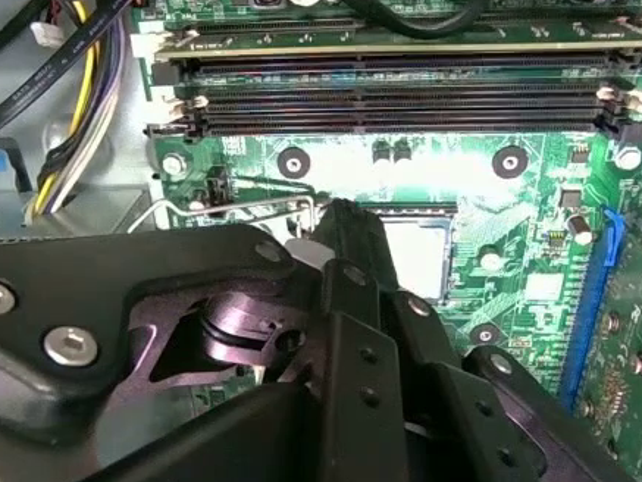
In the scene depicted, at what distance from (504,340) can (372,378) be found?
0.17 m

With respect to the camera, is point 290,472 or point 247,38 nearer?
point 290,472

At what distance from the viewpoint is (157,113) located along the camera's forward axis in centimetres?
18.5

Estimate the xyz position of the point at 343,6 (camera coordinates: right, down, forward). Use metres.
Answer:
(0.007, -0.073, 0.185)

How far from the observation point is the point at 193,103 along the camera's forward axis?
19.1cm

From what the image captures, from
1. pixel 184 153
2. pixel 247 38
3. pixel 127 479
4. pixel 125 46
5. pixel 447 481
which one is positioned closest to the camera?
pixel 127 479

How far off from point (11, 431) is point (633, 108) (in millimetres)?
183

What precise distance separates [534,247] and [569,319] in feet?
0.12

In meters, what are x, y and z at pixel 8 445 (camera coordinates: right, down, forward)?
(-0.036, 0.024, 0.065)

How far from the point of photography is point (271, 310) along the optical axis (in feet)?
0.36

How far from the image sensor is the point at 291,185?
21.5 cm

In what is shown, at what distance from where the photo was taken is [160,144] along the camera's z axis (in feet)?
0.69

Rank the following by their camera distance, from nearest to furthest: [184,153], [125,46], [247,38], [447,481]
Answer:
[447,481], [247,38], [125,46], [184,153]

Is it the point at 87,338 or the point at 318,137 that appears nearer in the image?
the point at 87,338

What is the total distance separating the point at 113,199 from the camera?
22.0 cm

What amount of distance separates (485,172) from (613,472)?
0.411ft

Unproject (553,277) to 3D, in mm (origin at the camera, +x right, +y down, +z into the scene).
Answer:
(89, 14, 225)

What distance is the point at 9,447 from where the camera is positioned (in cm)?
6.5

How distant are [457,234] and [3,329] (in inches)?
6.94

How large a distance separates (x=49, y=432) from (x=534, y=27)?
6.28 inches

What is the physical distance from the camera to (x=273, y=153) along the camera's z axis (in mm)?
209

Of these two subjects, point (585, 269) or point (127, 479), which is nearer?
point (127, 479)

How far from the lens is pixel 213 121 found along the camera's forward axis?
0.20 meters
